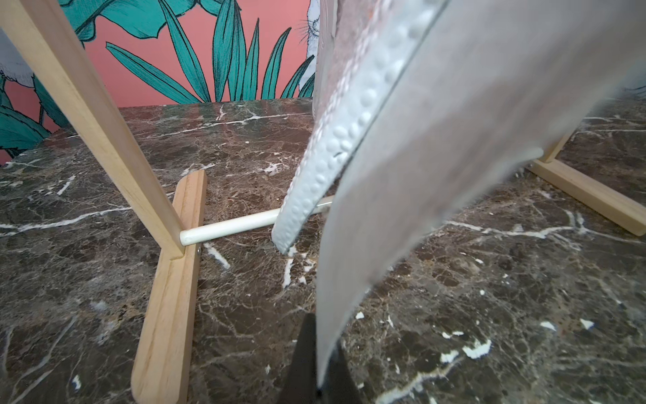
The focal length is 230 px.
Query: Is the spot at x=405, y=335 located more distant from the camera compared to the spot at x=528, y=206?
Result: no
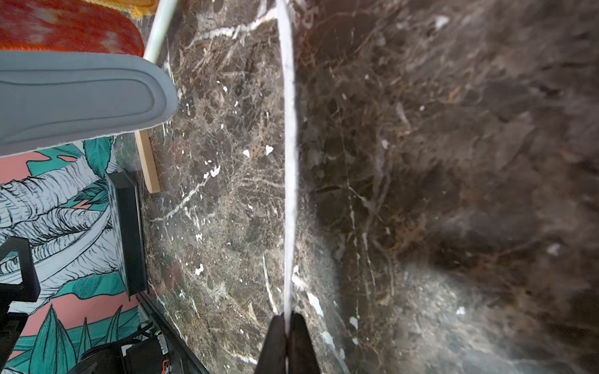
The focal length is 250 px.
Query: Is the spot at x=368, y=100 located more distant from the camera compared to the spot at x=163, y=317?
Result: no
